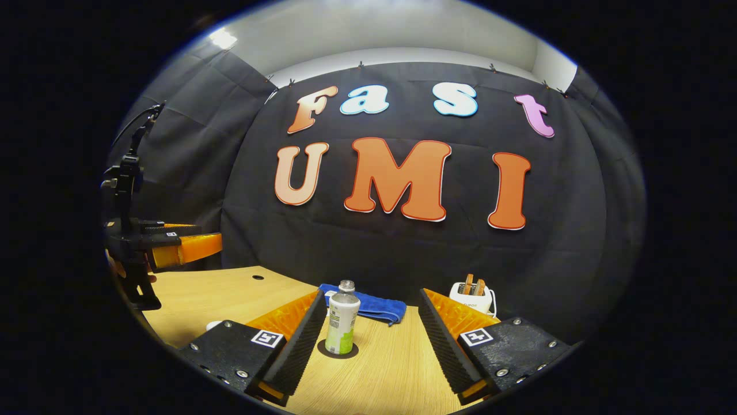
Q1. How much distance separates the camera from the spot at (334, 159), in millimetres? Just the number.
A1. 724

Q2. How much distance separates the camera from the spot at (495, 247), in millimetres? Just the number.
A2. 512

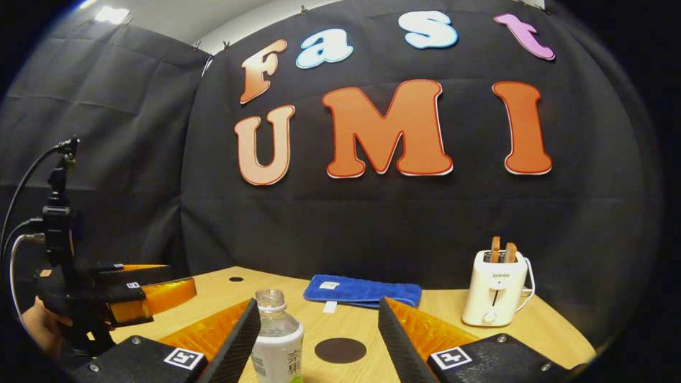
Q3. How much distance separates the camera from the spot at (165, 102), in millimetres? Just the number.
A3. 891

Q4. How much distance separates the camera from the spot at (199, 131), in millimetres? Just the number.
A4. 997

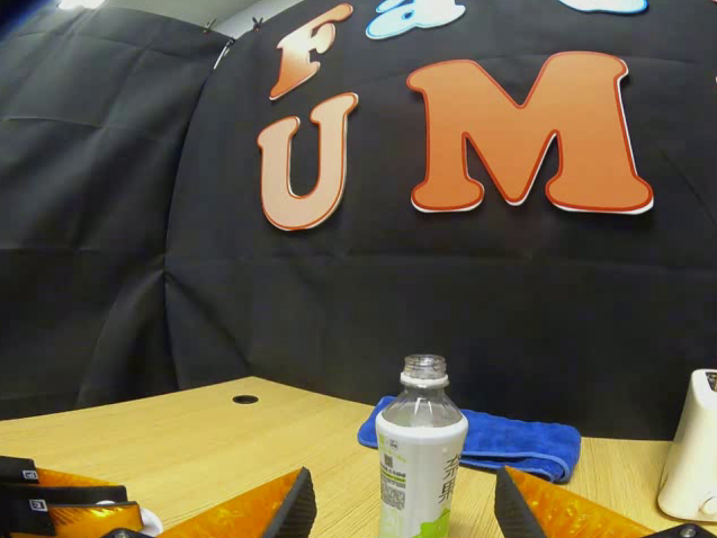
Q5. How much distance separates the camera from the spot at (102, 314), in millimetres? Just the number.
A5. 868

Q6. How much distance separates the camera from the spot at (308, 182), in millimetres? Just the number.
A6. 717

